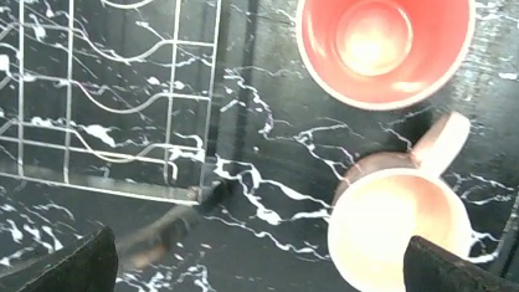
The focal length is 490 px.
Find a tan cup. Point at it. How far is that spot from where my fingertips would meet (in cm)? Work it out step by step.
Where the fingertips would meet: pixel (256, 246), depth: about 14.9 cm
Tan cup: pixel (391, 199), depth: about 38.8 cm
Ahead = object depth - fingertip depth = 38.8 - 14.9 = 23.9 cm
Right of the fingertips: about 10.5 cm
Down from the fingertips: about -0.7 cm
Straight-line distance = sqrt(ahead^2 + right^2 + down^2) = sqrt(23.9^2 + 10.5^2 + (-0.7)^2) = 26.1 cm
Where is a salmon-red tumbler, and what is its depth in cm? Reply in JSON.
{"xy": [386, 10], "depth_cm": 35.7}
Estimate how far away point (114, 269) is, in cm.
14.9
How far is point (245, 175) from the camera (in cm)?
40.7
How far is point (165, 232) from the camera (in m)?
0.296
